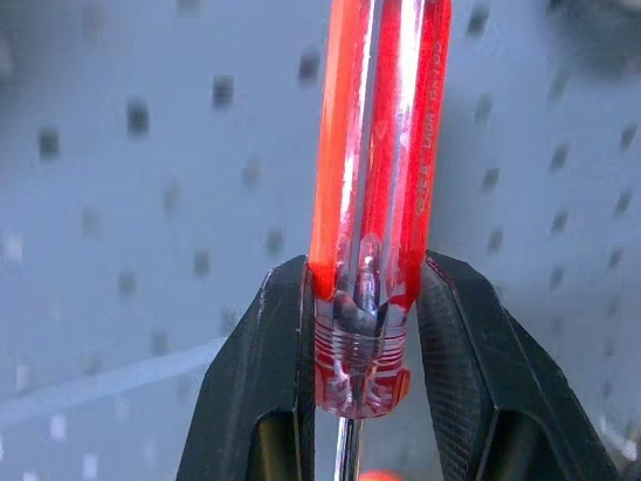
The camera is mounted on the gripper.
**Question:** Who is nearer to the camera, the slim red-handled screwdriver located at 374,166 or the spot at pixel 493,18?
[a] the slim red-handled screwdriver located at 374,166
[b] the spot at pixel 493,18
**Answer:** [a] the slim red-handled screwdriver located at 374,166

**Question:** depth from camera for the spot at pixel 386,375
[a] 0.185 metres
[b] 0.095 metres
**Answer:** [b] 0.095 metres

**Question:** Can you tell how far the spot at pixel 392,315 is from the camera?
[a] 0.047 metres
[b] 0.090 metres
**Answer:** [b] 0.090 metres

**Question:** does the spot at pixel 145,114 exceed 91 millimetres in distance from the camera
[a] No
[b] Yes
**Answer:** [b] Yes

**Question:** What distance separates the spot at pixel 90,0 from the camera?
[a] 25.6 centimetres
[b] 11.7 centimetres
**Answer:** [b] 11.7 centimetres

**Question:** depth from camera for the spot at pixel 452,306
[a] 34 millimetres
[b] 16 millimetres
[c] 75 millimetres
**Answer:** [c] 75 millimetres

